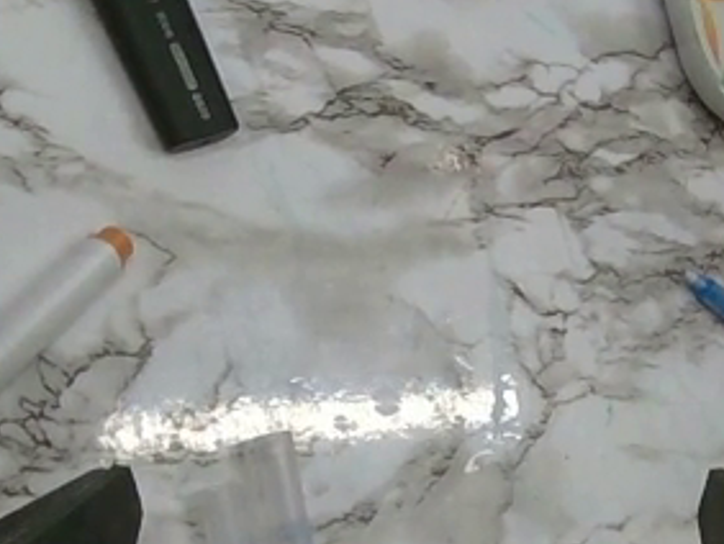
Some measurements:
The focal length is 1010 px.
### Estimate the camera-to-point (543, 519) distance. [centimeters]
Looking through the camera, point (543, 519) is about 32.8 cm away.

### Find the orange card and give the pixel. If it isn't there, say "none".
none

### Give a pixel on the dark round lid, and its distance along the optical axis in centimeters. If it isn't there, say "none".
none

